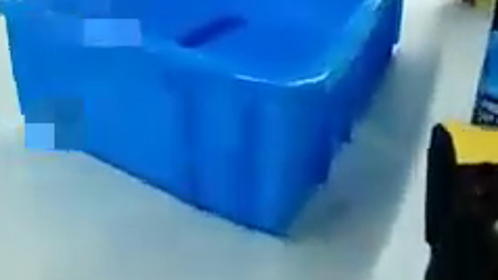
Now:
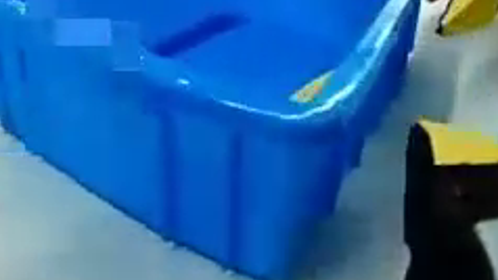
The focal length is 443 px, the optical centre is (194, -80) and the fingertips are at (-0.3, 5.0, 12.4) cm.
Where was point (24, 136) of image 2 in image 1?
[55, 130]
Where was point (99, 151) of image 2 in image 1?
[128, 134]
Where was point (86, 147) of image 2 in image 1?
[116, 132]
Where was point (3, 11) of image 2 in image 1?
[36, 19]
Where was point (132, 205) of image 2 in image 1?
[158, 178]
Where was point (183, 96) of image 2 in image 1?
[203, 75]
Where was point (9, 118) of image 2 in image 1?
[42, 116]
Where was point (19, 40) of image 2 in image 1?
[54, 45]
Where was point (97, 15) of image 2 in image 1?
[116, 19]
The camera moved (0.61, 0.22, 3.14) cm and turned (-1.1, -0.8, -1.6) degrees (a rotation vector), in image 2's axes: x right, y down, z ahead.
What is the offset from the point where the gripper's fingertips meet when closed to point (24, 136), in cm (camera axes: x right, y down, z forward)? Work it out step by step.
Same point in image 1: (55, 130)
Lens distortion: too large to triangulate
Estimated depth ≈ 17.2 cm
Right of the camera ≈ -7.7 cm
Down from the camera ≈ 9.8 cm
From the fingertips = (right, down, depth) − fingertips = (-7.7, 9.8, 17.2) − (-0.3, 5.0, 12.4) = (-7.4, 4.8, 4.8) cm
Between the fingers? no
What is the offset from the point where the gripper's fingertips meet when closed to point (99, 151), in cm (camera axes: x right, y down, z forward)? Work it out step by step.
Same point in image 1: (128, 134)
Lens distortion: too large to triangulate
Estimated depth ≈ 13.5 cm
Right of the camera ≈ -3.3 cm
Down from the camera ≈ 7.9 cm
From the fingertips = (right, down, depth) − fingertips = (-3.3, 7.9, 13.5) − (-0.3, 5.0, 12.4) = (-3.0, 2.9, 1.1) cm
Between the fingers? no
